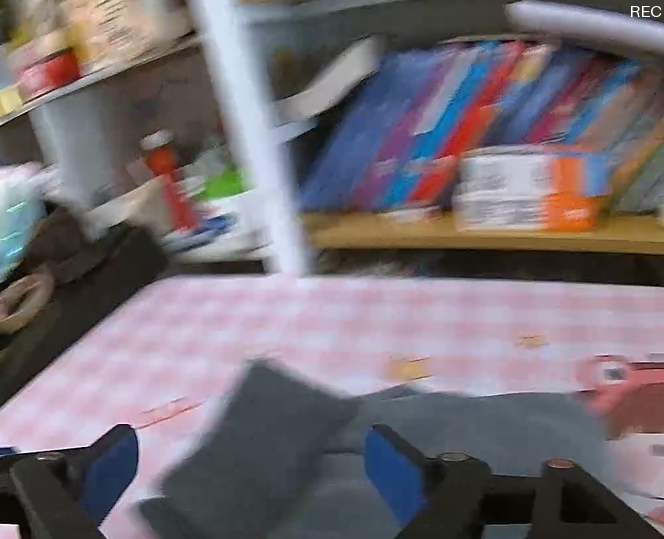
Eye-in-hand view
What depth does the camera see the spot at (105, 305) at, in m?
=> 0.572
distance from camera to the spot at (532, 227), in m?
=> 0.489
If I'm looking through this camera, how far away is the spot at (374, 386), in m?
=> 0.378
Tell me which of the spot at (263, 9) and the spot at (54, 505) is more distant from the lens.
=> spot at (263, 9)
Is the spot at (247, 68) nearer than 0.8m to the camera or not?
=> Yes
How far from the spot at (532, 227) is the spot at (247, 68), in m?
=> 0.338
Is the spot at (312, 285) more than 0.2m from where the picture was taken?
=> Yes
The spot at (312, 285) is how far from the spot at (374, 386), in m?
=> 0.193
